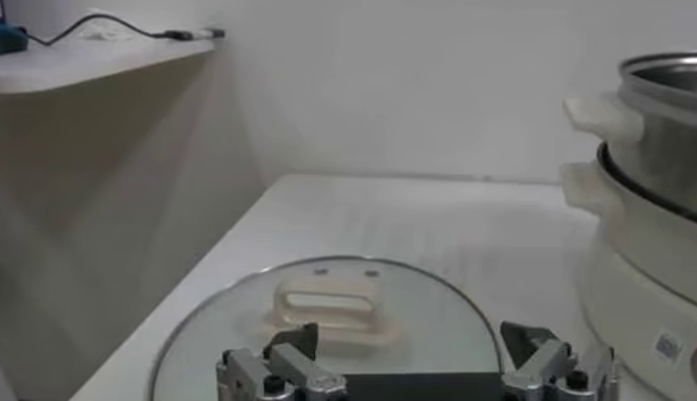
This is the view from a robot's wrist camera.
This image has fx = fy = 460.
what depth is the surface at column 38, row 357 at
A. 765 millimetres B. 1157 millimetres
B
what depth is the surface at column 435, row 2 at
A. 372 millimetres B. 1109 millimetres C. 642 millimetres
C
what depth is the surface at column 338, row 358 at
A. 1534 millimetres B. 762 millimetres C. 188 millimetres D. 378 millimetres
D
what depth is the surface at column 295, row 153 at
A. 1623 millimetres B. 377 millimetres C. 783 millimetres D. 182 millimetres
C
